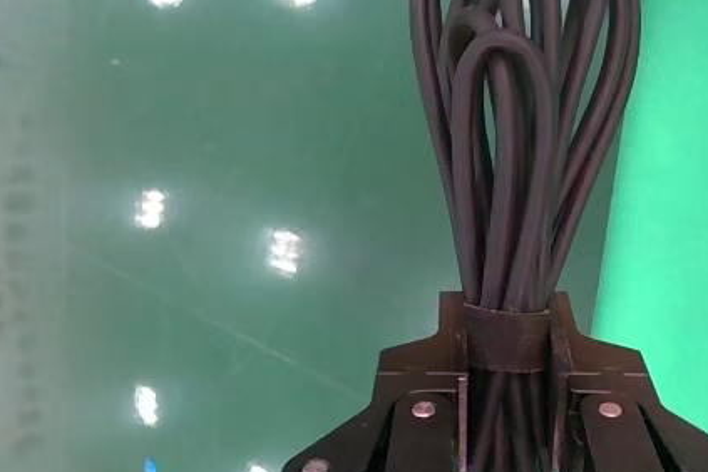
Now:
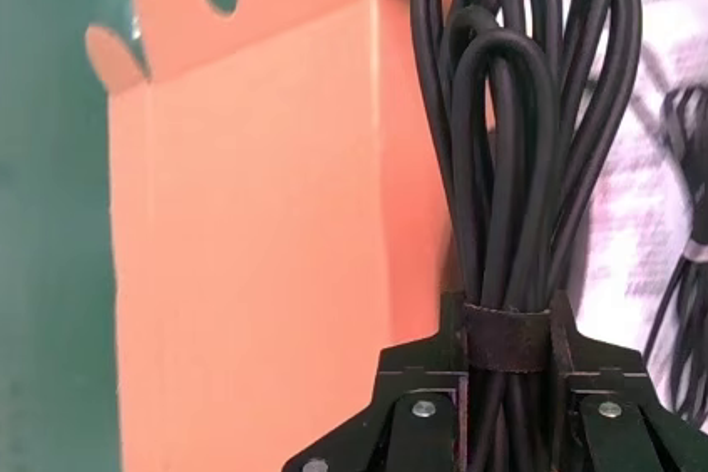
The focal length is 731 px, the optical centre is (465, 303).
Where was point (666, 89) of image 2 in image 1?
out of view
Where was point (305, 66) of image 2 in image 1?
out of view
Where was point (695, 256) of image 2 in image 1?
out of view
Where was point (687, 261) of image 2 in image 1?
out of view
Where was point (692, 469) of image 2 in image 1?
on the gripper
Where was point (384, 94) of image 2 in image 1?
out of view
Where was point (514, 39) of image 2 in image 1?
moved
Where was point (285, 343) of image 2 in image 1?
out of view
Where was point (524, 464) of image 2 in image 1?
moved
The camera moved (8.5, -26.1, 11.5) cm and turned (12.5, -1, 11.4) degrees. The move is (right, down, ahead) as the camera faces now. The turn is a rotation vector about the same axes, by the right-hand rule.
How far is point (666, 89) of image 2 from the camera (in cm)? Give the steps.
In image 1: out of view, so can't triangulate
Depth ≈ 26.0 cm
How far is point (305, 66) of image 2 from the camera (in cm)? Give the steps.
In image 1: out of view, so can't triangulate
Depth ≈ 33.9 cm
